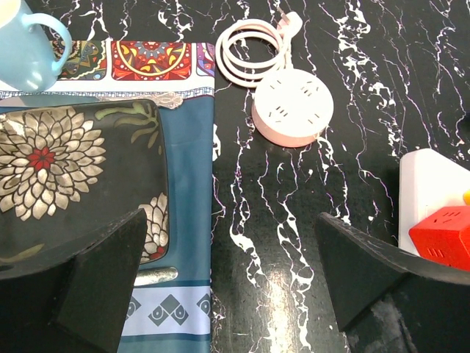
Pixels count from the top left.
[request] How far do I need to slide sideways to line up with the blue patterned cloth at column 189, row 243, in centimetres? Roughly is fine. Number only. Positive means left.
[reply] +5
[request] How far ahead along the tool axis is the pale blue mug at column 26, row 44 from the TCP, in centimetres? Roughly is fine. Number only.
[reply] 22
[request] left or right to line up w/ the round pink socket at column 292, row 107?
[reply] right
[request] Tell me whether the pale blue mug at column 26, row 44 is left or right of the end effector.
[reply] left
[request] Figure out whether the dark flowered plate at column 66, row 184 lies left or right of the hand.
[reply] left
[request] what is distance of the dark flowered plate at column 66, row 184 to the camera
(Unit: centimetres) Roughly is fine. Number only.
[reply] 32
